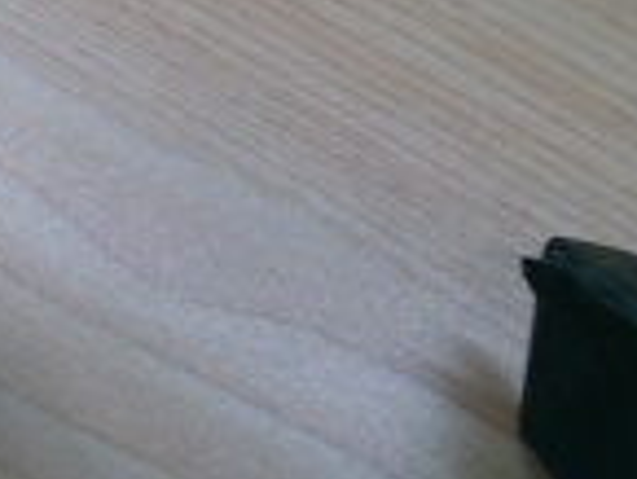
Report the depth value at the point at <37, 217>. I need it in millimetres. The point at <37, 217> has a depth from the camera of 114 millimeters.
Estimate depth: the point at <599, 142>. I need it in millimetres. The point at <599, 142> lies at roughly 133 millimeters from the camera.
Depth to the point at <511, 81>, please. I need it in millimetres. From the lens, the point at <511, 81> is about 135 millimeters away.
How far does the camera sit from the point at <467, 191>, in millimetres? From where the picture was taken, the point at <467, 191> is about 126 millimeters away.
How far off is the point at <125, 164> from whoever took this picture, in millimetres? The distance from the camera to the point at <125, 164> is 119 millimeters.
